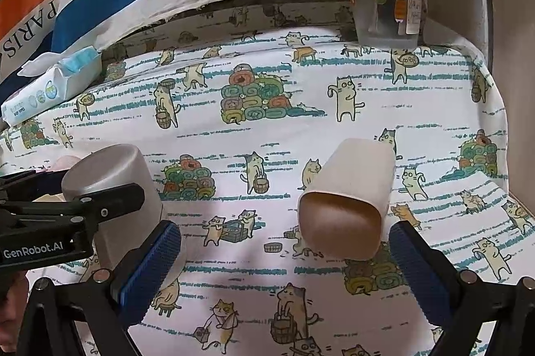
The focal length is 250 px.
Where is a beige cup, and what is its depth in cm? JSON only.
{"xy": [343, 206], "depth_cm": 25.3}
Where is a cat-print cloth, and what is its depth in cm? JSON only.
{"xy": [234, 121], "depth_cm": 27.0}
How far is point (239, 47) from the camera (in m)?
0.310
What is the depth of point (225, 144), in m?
0.285
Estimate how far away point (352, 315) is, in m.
0.147
